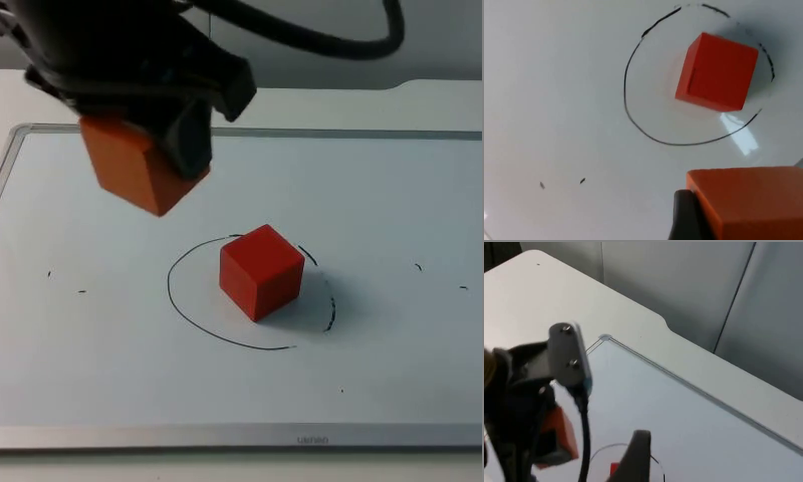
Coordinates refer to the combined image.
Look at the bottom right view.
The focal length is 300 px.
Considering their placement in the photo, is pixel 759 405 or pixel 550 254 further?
pixel 550 254

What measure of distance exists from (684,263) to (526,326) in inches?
15.50

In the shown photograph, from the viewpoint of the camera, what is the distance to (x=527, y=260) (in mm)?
881

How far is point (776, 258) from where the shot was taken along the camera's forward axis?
542mm

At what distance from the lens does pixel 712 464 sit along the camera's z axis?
536 millimetres

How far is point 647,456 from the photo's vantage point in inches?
3.71

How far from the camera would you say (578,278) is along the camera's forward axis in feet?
2.775

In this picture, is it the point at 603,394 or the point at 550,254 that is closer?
the point at 603,394

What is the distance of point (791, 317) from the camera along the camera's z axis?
0.598 meters

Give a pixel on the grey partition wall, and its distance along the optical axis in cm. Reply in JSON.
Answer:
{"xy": [693, 287], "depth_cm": 70.4}

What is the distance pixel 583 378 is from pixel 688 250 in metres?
0.507

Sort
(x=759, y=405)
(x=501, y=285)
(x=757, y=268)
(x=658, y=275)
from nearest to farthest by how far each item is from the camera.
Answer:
(x=757, y=268) → (x=759, y=405) → (x=658, y=275) → (x=501, y=285)

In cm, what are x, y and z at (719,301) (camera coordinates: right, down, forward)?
(17.1, -15.5, 68.2)

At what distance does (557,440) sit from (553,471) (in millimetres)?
228

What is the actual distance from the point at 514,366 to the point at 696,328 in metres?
0.595

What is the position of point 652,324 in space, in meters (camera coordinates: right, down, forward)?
(0.023, -0.115, 0.754)

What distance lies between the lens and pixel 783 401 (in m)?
0.636

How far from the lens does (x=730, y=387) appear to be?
648mm
